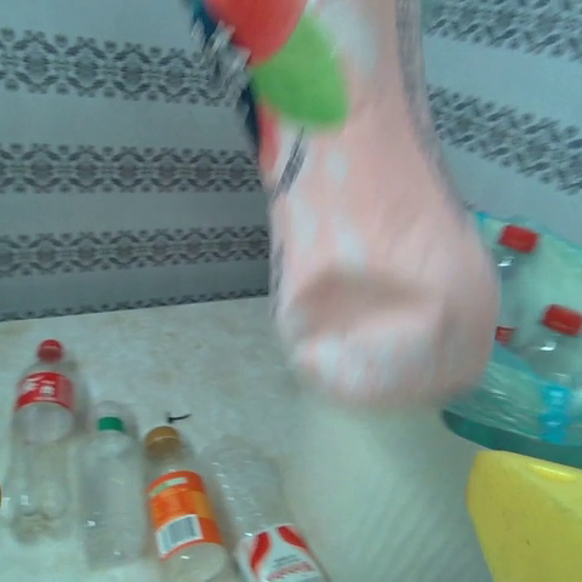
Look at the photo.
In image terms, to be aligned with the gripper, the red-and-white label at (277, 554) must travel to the left.
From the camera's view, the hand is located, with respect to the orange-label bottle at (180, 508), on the right.
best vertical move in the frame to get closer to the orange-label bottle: down
